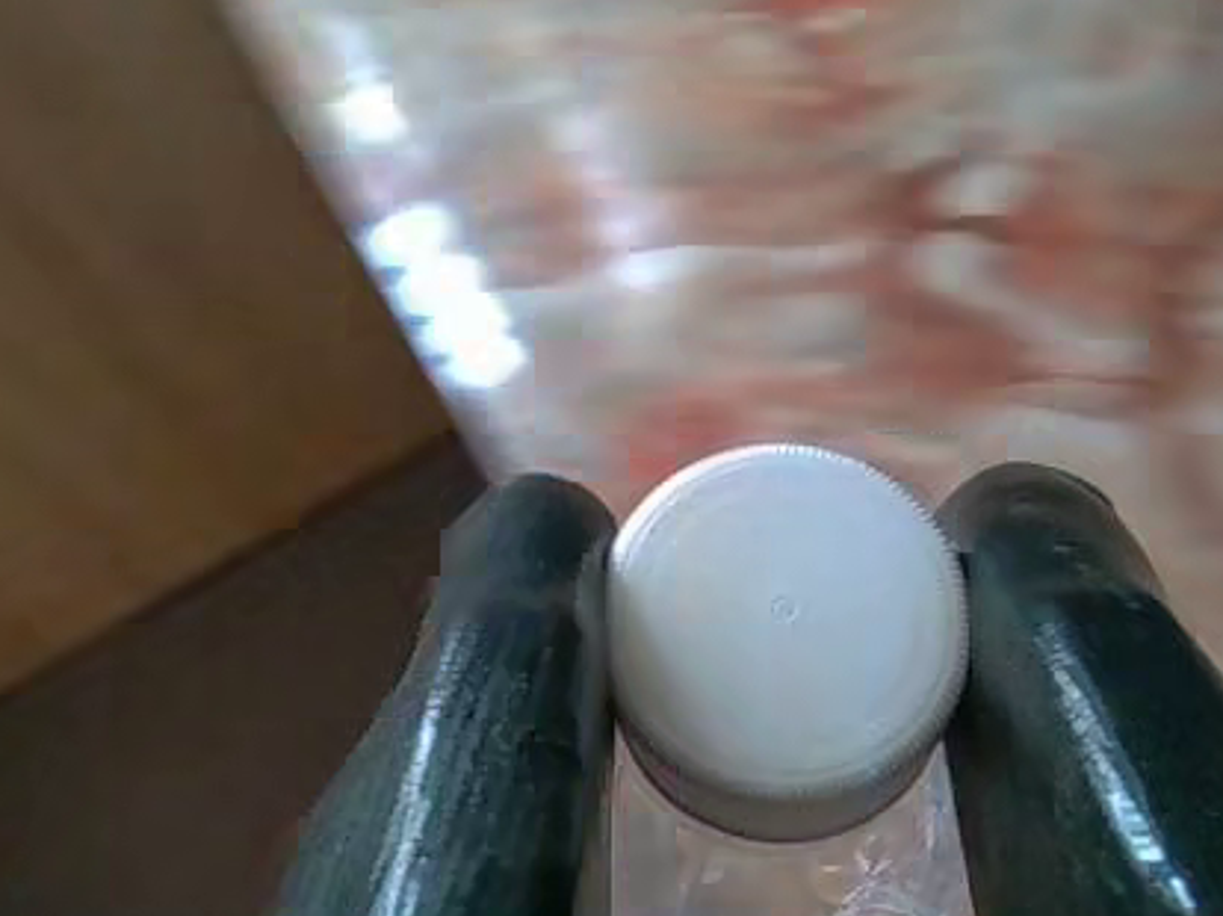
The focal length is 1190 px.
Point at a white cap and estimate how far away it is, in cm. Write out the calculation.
Location: (784, 607)
Edges: (787, 447), (787, 837)
Size in pixels = 837 - 447 = 390 px
True size: about 3.0 cm
Distance = focal length * true size / size in pixels = 1190 * 3.0 / 390 = 9.2 cm
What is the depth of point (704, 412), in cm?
33.2
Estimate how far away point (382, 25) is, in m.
0.505
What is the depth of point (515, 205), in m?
0.409
